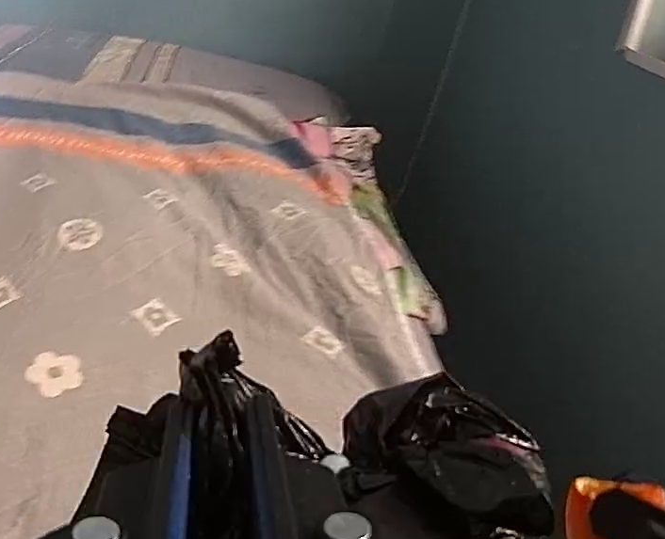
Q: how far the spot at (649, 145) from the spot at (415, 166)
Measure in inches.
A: 40.8 inches
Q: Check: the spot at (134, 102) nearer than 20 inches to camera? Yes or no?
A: no
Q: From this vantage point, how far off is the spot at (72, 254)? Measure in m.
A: 0.531 meters
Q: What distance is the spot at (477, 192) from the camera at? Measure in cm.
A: 139.4 centimeters
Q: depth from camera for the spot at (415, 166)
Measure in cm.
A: 181.6 centimeters
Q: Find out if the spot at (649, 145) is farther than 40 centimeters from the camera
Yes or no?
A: yes
